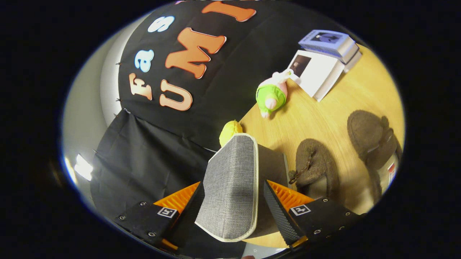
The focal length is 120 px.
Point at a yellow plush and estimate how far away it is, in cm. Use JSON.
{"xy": [230, 131], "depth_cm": 58.7}
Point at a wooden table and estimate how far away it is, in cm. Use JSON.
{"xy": [324, 114], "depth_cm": 23.7}
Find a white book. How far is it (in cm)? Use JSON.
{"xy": [317, 73], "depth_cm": 23.3}
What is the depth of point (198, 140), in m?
1.135
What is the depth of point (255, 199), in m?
0.164
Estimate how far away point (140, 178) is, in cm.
74.8
